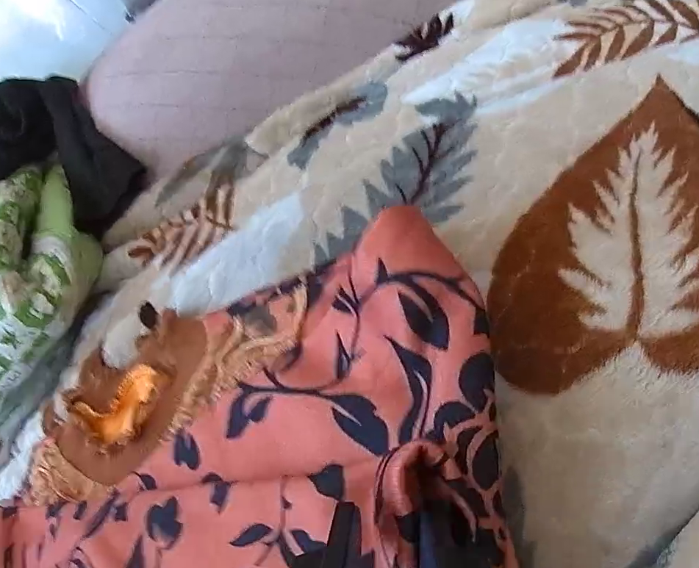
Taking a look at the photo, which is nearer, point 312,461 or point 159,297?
point 312,461

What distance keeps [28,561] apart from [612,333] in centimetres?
37.3

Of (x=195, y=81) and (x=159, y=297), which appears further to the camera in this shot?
(x=195, y=81)

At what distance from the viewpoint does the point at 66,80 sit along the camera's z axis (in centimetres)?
41.5

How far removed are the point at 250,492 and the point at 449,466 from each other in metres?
0.085

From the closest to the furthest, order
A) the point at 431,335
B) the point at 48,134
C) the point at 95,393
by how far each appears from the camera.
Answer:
the point at 431,335 < the point at 95,393 < the point at 48,134

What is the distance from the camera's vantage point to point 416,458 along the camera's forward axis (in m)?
0.106

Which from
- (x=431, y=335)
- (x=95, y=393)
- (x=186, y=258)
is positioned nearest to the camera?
(x=431, y=335)

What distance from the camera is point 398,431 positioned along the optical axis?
0.466ft

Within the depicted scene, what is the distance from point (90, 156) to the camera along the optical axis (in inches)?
15.22

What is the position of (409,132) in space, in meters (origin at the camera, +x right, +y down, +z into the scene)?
(0.032, -0.088, 0.247)

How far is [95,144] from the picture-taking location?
1.265 ft

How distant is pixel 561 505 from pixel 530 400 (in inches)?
1.49

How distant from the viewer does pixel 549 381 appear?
140 mm

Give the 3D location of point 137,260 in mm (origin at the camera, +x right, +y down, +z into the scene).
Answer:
(-204, -32, 404)

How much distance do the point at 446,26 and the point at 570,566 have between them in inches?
14.36

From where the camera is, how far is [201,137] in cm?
38.6

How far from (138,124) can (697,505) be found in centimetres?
47.2

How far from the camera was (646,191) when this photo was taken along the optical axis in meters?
0.159

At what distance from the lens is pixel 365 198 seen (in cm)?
24.5

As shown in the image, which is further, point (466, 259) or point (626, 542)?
point (466, 259)

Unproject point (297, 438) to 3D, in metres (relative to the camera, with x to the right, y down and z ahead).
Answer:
(-0.020, 0.057, 0.161)

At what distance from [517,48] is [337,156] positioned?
14.4 centimetres
